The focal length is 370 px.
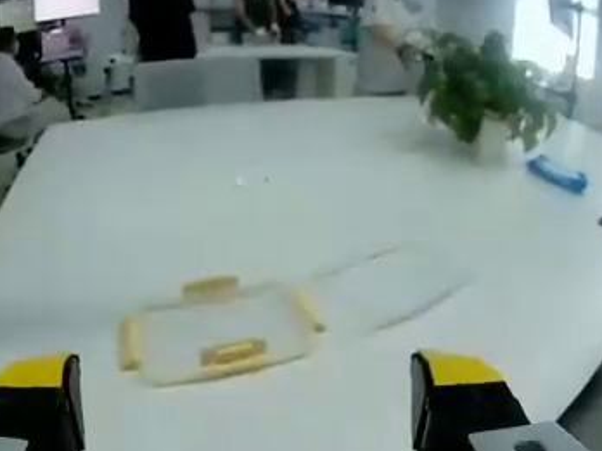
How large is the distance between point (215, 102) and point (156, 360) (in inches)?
40.89

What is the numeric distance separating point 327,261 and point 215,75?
92.5 centimetres

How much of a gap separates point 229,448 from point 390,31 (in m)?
1.79

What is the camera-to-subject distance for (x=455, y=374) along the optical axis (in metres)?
0.10

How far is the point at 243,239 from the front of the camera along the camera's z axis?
0.51 meters

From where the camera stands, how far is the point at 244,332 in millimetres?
365

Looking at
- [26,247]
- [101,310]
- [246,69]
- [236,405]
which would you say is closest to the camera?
[236,405]

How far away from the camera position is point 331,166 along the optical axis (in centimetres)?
75.7

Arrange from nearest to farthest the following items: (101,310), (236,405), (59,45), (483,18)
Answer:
(236,405) < (101,310) < (59,45) < (483,18)

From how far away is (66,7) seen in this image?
2057mm

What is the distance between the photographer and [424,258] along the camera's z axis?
49.7 centimetres

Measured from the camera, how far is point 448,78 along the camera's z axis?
2.566ft

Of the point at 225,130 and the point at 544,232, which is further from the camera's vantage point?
the point at 225,130

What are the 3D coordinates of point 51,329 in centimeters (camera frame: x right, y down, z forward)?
(-26.5, 12.3, 32.2)

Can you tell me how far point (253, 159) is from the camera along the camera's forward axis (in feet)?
2.51

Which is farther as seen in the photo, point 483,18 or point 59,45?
point 483,18

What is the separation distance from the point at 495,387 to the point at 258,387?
26.4 centimetres

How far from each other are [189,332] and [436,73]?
2.626ft

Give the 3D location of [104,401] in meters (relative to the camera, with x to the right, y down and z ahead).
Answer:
(-0.166, 0.164, 0.267)

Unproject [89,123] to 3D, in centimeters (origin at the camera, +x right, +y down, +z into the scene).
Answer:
(-65.8, -31.2, 97.8)

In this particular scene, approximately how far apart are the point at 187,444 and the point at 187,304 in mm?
173

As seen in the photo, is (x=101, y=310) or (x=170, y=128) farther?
(x=170, y=128)

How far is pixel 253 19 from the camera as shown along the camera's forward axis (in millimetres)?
3838
